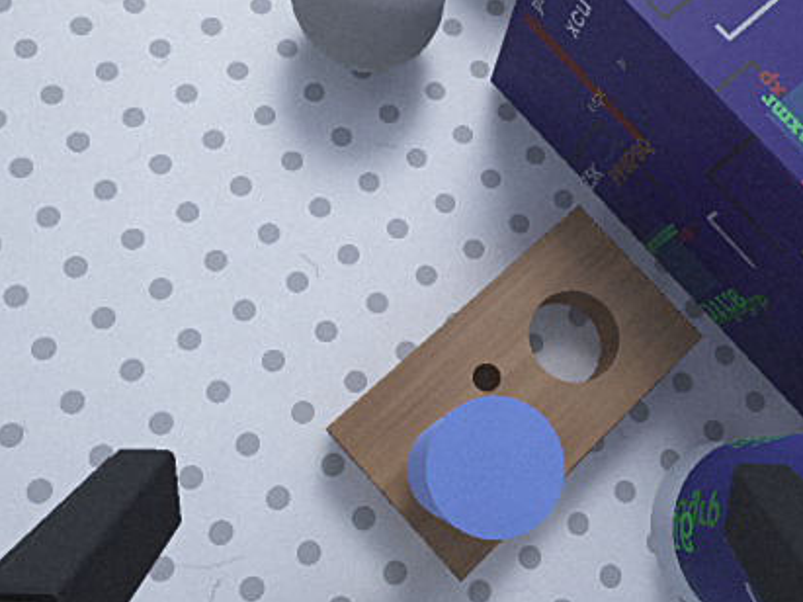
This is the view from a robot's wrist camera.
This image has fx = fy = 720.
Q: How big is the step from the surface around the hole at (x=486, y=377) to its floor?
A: 1 centimeter
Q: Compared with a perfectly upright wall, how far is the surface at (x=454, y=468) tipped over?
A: 90 deg
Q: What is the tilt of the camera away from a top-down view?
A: 14 deg
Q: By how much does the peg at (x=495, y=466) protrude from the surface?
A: 5 centimeters
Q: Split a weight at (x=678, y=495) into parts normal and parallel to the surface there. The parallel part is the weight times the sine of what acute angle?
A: 89 deg
